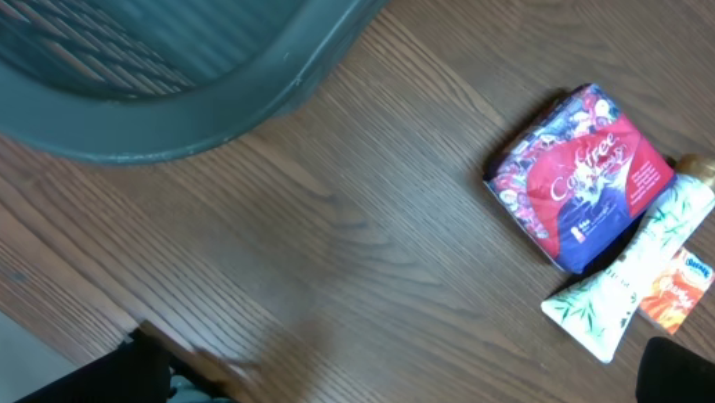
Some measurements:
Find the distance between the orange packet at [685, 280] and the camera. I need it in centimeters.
42.6 cm

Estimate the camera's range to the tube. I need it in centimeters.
40.3 cm

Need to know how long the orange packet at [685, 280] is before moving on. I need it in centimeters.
7.4 cm

